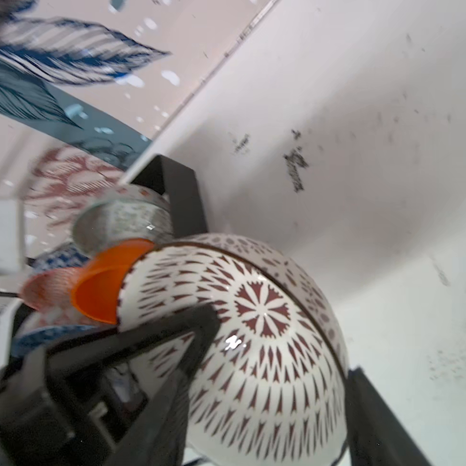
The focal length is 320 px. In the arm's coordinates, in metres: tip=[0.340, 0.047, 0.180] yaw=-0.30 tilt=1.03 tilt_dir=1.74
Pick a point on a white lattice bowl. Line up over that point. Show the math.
White lattice bowl: at (266, 391)
Going straight down, the gripper lands at: (414, 364)
Gap right in the image ≈ -0.056 m
Gap up in the image ≈ -0.010 m
Image right, in the arm's axes = (cos(yaw), sin(yaw)) = (cos(-0.30), sin(-0.30)) = (0.955, -0.296)
Image up, in the arm's axes = (-sin(yaw), cos(yaw)) = (0.296, 0.955)
Move = gap right × image right + gap up × image up = -0.056 × (0.955, -0.296) + (-0.010) × (0.296, 0.955) = (-0.056, 0.007) m
New position = tip + move = (0.340, 0.047) + (-0.056, 0.007) = (0.284, 0.054) m
Length of the move = √((-0.056)² + 0.007²) = 0.056 m
Lined up already (within 0.02 m)? 0.056 ≥ 0.02, so no
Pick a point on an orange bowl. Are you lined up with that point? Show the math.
Orange bowl: at (94, 294)
Going straight down, the gripper lands at: (414, 364)
Gap right in the image ≈ -0.288 m
Gap up in the image ≈ 0.062 m
Image right, in the arm's axes = (cos(yaw), sin(yaw)) = (cos(-0.30), sin(-0.30)) = (0.955, -0.296)
Image up, in the arm's axes = (-sin(yaw), cos(yaw)) = (0.296, 0.955)
Move = gap right × image right + gap up × image up = -0.288 × (0.955, -0.296) + 0.062 × (0.296, 0.955) = (-0.257, 0.144) m
New position = tip + move = (0.340, 0.047) + (-0.257, 0.144) = (0.083, 0.191) m
Length of the move = √((-0.257)² + 0.144²) = 0.295 m
Lined up (within 0.02 m)? 0.295 ≥ 0.02, so no
